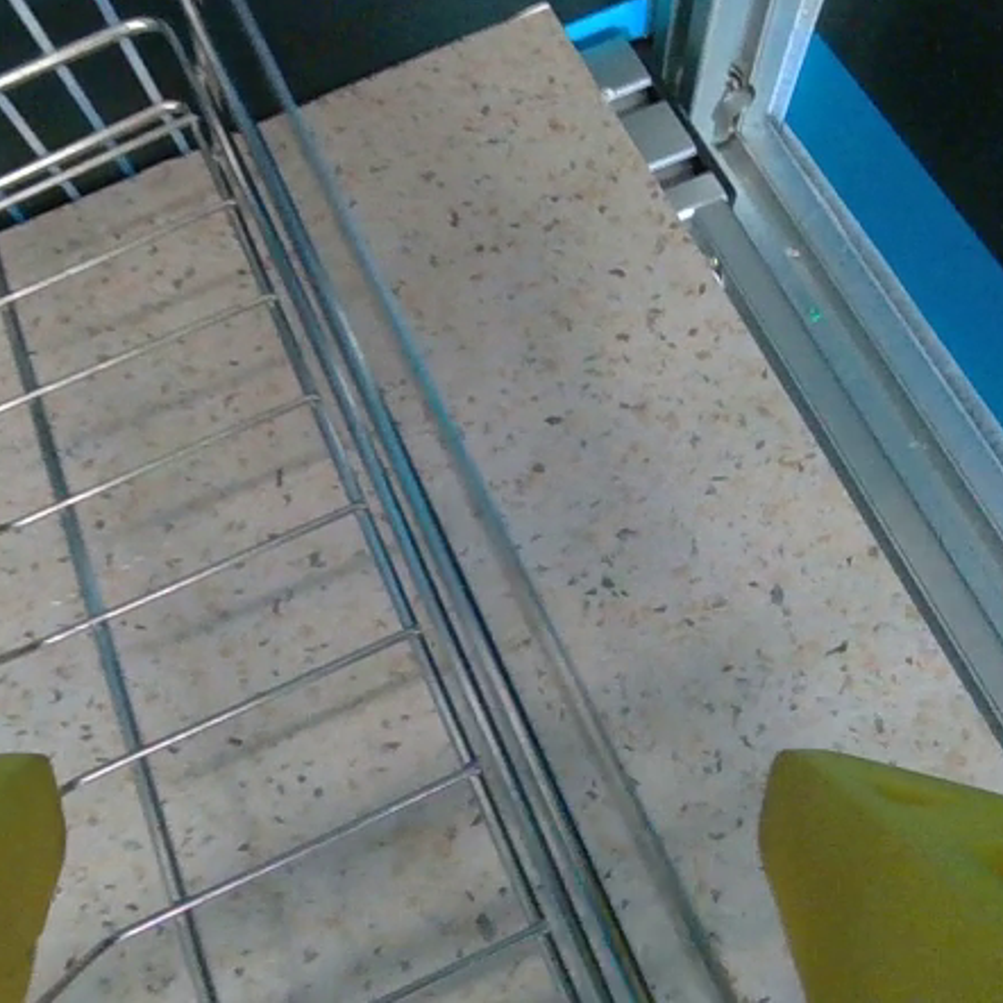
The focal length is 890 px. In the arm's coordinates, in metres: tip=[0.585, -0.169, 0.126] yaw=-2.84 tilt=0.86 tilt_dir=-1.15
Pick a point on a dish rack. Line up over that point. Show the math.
Dish rack: at (516, 827)
Where the gripper would land: (480, 818)
Offset right in the image ≈ 0.008 m
Offset up in the image ≈ -0.001 m
Image right, in the arm's axes = (cos(yaw), sin(yaw)) = (cos(-2.84), sin(-2.84)) = (-0.955, -0.297)
Image up, in the arm's axes = (-sin(yaw), cos(yaw)) = (0.297, -0.955)
Move = offset right × image right + offset up × image up = 0.008 × (-0.955, -0.297) + (-0.001) × (0.297, -0.955) = (-0.008, -0.001) m
Goal = tip + move = (0.585, -0.169) + (-0.008, -0.001) = (0.577, -0.170) m
Distance to move = √((-0.008)² + (-0.001)²) = 0.008 m
Lined up to begin with (within 0.02 m)? 0.008 < 0.02, so yes
